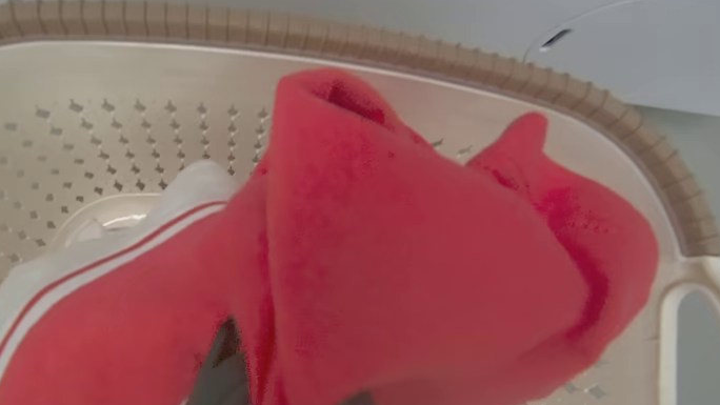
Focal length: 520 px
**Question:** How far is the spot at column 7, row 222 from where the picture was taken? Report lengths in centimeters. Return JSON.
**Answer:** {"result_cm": 22.2}

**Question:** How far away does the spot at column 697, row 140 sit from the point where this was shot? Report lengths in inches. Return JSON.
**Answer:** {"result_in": 16.2}

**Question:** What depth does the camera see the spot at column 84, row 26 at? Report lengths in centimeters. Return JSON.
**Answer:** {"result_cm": 17.1}

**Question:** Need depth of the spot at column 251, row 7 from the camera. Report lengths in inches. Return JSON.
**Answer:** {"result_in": 9.8}

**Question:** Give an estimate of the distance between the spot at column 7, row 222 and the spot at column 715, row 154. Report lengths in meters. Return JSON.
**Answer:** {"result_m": 0.466}

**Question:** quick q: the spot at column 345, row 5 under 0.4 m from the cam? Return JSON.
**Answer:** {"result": true}

